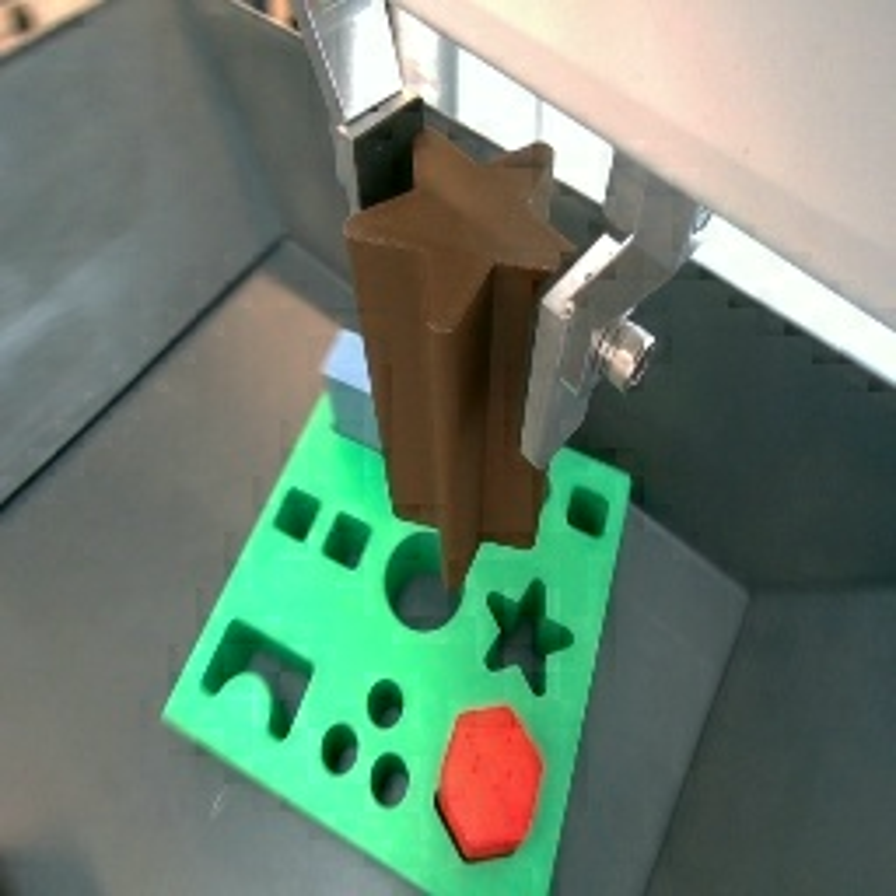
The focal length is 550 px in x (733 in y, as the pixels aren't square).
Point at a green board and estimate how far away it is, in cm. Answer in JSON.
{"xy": [309, 610], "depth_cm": 34.7}
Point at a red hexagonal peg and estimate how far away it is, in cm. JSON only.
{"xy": [488, 799], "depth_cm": 25.3}
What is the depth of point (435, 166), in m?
0.14
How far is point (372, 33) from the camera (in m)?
0.12
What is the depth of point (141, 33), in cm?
50.4
